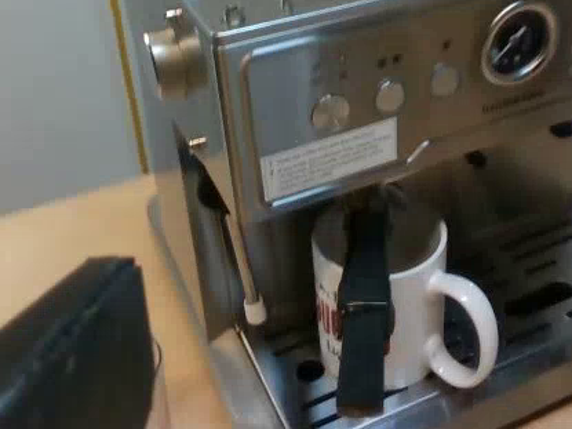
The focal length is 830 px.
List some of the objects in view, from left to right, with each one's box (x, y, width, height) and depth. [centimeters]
white mug: [311, 210, 187, 180]; 48.6 cm
black portafilter: [336, 189, 58, 228]; 38.0 cm

